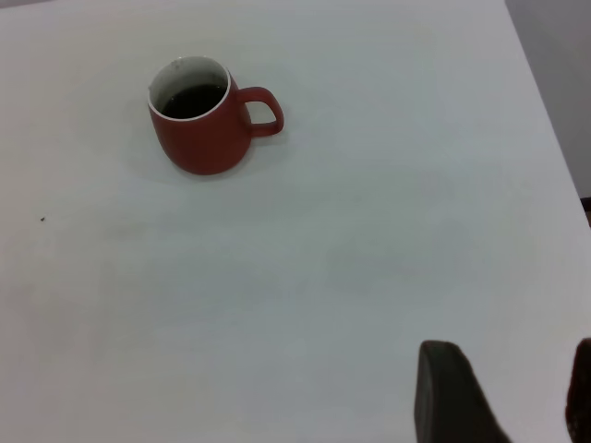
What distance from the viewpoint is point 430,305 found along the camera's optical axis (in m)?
0.479

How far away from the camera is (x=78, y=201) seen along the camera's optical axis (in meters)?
0.568

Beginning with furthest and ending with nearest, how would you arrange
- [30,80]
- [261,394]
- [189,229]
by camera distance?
1. [30,80]
2. [189,229]
3. [261,394]

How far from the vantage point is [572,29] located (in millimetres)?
896

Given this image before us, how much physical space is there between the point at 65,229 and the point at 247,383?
0.242 meters

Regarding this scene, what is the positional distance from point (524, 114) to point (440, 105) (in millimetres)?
82

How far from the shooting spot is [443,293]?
1.587 ft

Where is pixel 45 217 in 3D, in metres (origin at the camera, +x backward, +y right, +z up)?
(-0.563, -0.243, 0.009)

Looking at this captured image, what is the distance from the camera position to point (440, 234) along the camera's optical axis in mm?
512

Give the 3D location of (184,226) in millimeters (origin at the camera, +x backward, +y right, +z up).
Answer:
(-543, -103, 0)

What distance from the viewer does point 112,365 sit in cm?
48.0

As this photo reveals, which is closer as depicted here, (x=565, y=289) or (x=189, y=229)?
(x=565, y=289)

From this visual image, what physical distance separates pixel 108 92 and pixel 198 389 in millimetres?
360

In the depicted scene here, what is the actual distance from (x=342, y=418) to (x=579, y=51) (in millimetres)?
797

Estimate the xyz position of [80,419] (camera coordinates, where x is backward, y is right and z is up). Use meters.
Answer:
(-0.460, -0.170, -0.157)

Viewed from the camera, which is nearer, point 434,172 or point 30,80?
point 434,172

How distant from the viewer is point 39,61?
2.210 ft

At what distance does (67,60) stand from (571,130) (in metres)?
0.938

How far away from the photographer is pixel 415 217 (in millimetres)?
524

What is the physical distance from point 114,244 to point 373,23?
0.385 m

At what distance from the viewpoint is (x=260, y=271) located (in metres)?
0.511

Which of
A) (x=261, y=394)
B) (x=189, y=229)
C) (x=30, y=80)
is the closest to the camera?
(x=261, y=394)

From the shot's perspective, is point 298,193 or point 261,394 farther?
point 298,193
